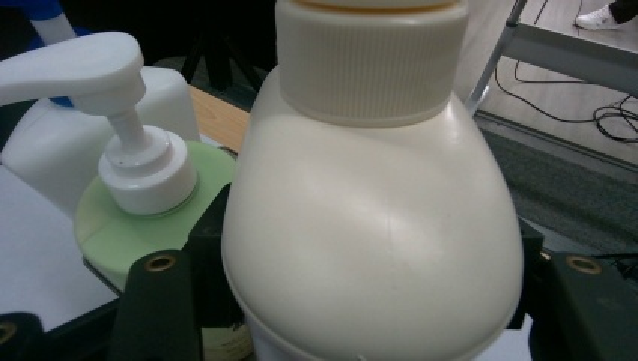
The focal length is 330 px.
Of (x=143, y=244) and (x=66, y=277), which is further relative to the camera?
(x=66, y=277)

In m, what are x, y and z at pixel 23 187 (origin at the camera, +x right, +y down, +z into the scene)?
(-0.349, 0.008, 0.384)

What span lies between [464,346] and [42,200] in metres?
0.47

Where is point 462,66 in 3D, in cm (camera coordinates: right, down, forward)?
(77.5, -60.8, 174.8)

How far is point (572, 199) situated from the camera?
3.957 feet

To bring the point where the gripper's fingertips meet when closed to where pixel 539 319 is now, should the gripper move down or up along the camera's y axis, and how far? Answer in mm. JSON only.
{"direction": "down", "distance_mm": 24}

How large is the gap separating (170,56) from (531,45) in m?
1.63

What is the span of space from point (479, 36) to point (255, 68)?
4.582 feet

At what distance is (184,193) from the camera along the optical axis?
0.14 m

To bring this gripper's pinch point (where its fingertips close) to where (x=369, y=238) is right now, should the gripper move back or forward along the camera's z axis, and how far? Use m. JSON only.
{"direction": "back", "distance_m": 0.054}

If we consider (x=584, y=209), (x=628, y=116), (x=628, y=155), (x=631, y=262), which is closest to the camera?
(x=631, y=262)

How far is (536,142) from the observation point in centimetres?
139.1

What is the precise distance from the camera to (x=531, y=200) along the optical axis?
1.20 m

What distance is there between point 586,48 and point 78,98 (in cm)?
165.0

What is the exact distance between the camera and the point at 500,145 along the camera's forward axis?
137.1 cm

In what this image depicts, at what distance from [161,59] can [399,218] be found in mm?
1857

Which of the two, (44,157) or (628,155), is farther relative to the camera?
(628,155)

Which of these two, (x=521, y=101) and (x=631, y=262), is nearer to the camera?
(x=631, y=262)

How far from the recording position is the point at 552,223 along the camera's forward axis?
113.9cm

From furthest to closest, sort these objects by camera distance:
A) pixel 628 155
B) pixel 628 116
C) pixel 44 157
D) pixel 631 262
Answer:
pixel 628 116 > pixel 628 155 > pixel 631 262 > pixel 44 157

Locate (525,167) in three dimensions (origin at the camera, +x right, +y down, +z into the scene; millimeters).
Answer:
(826, -50, 1294)

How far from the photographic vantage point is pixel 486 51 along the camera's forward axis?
1855 mm

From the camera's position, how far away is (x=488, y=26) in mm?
2062

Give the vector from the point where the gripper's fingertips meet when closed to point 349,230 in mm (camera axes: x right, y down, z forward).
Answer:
(-3, 3, -53)

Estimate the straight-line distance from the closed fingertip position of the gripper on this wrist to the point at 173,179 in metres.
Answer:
0.07

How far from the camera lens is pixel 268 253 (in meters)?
0.06

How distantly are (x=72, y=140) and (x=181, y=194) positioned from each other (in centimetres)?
6.9
